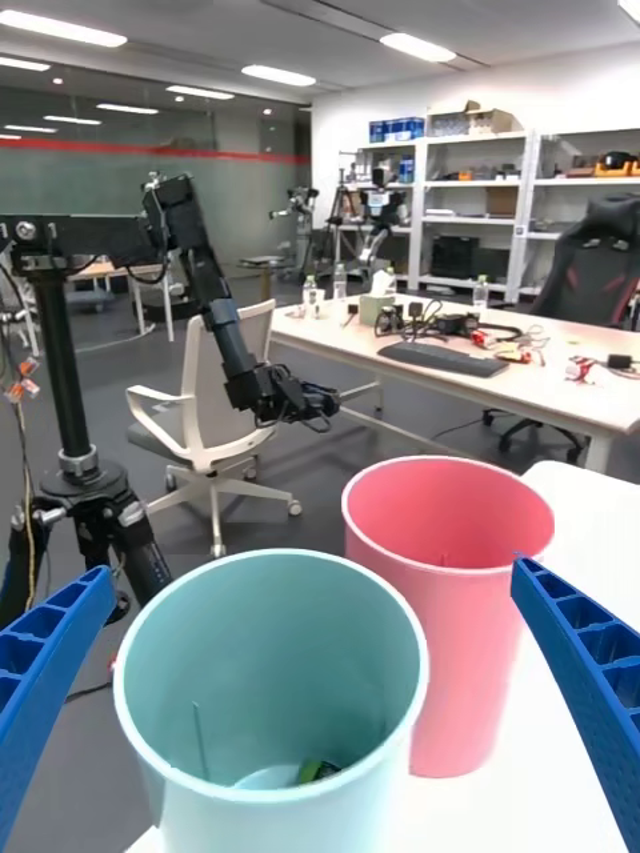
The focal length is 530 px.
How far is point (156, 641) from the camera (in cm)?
30.7
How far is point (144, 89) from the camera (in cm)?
638.1
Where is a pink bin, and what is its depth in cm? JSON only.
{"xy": [454, 543], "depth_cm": 49.7}
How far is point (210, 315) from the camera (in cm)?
57.4
